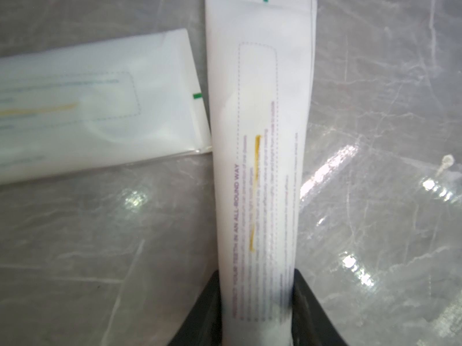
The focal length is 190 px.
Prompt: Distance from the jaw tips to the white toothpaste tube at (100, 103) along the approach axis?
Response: 0.9 cm

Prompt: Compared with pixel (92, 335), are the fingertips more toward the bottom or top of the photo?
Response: top

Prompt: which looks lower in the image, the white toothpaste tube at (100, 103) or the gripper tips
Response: the gripper tips

